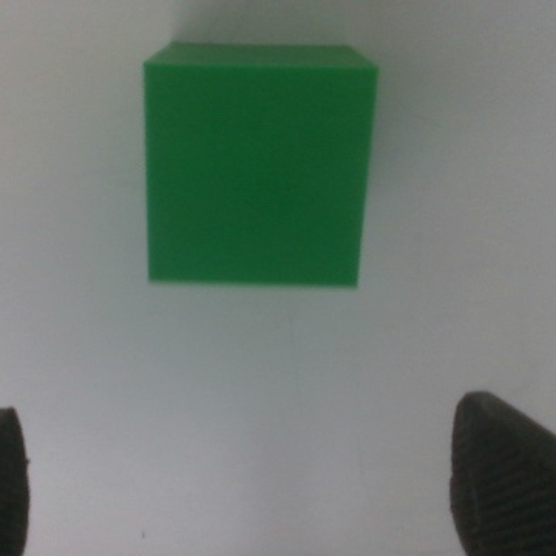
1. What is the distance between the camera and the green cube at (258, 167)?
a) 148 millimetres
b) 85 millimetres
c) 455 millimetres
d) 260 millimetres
a
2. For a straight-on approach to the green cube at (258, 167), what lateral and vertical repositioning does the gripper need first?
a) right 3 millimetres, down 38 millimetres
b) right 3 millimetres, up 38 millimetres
b
